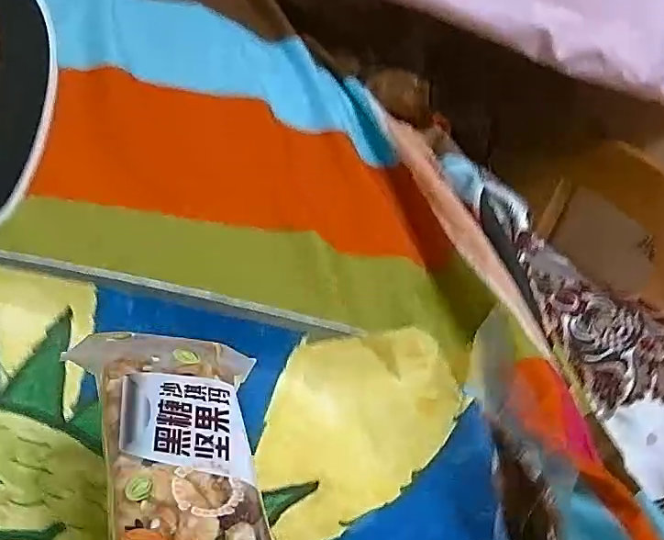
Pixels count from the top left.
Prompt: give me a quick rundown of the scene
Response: A clear snack packet with a white label and dark Chinese text is on a flat surface printed with yellow fruit shapes and green leaves on blue. Behind it is fabric with wide light blue, orange and olive green stripes. The right side is cluttered, with patterned cloth and a brown box-like object.

Prompt: When you look at this photo, can you tell me which of the two, the striped cartoon monkey bedsheet at pixel (155, 133) or the surface at (640, 82), is positioned farther away from the camera that took it? Return JSON.
Response: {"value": "surface at (640, 82)"}

Prompt: I want to know how far the surface at (144, 469) is from the camera. Give it in mm. Return JSON.
Response: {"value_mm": 135}

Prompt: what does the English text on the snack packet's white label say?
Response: The label's large text is Chinese, not English.

Prompt: Which has the larger depth value, the surface at (88, 135) or the surface at (27, 321)? Return JSON.
Response: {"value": "surface at (88, 135)"}

Prompt: Depth of the surface at (502, 100) from the viewer, in mm? Return JSON.
Response: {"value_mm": 726}

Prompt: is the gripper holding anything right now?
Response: I can't clearly make out any gripper fingers here, so I can't tell if it's holding anything.

